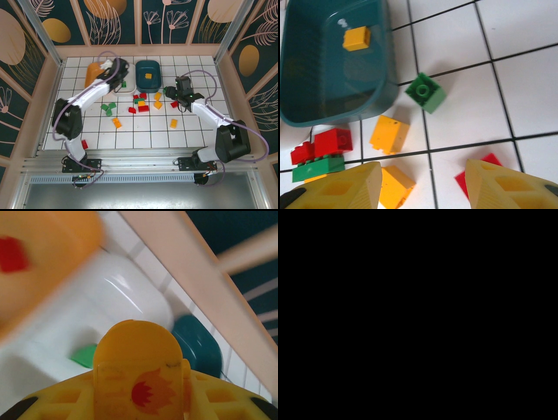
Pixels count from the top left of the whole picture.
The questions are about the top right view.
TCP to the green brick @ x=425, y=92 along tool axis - 12 centimeters
